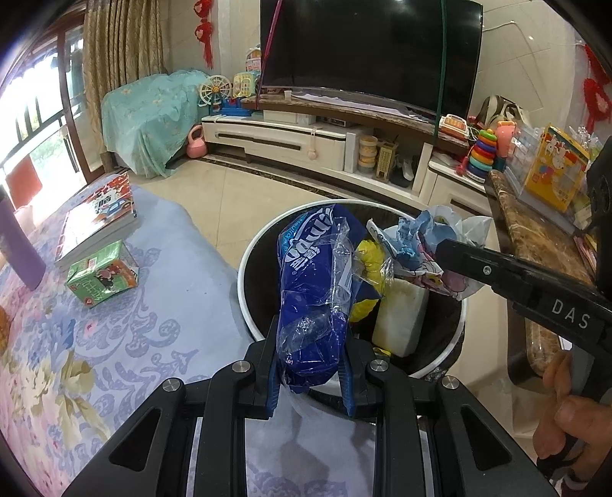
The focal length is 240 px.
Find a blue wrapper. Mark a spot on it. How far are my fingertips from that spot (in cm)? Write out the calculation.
Where the fingertips would meet: at (309, 323), depth ~ 13.1 cm
Blue wrapper: at (315, 249), depth ~ 11.3 cm
Forward = object depth - fingertip depth = 11.3 - 13.1 = -1.8 cm
Right of the fingertips ~ 0.3 cm
Down from the fingertips ~ -4.1 cm
Straight-line distance = sqrt(forward**2 + right**2 + down**2) = sqrt((-1.8)**2 + 0.3**2 + (-4.1)**2) = 4.5 cm
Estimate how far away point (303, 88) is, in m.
1.055
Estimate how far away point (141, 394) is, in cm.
12.7
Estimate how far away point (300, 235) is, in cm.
12.2
